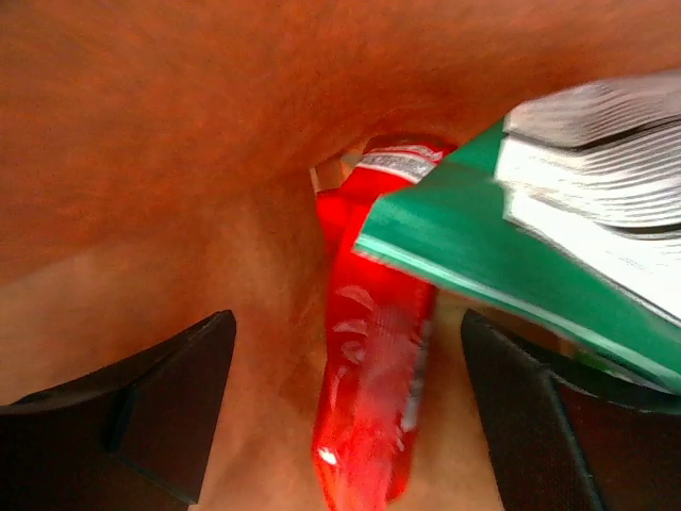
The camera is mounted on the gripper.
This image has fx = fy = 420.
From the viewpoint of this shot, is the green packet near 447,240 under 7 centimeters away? no
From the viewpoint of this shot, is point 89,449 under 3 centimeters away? no
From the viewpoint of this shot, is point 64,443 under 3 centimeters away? no
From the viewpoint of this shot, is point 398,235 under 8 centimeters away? no
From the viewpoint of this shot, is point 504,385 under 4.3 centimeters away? no
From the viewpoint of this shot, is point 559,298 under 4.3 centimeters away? no
